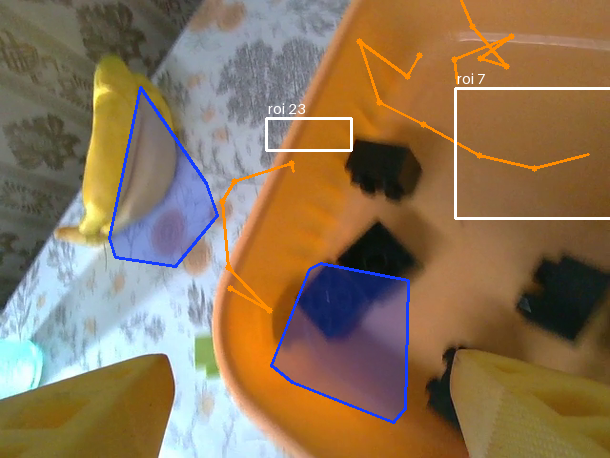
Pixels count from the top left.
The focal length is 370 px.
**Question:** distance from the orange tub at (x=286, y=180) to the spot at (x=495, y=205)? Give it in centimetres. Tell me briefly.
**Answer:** roughly 10.8 centimeters

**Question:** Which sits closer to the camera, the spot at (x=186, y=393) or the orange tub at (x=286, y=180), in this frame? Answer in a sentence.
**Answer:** I'd say the orange tub at (x=286, y=180).

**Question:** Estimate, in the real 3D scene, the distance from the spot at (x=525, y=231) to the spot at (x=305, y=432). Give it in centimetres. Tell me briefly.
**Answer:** 13.9 centimeters

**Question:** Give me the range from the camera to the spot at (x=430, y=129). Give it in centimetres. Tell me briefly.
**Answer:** Estimated at 21.7 centimeters.

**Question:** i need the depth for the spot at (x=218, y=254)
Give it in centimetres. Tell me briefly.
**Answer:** Somewhere near 27.5 centimeters.

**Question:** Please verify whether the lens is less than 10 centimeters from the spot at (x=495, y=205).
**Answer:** nope

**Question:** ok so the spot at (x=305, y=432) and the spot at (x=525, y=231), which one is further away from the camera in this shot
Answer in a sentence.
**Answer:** The farther one is the spot at (x=525, y=231).

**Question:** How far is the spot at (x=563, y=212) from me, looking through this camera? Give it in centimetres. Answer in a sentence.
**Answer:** The depth is 17.5 centimeters.

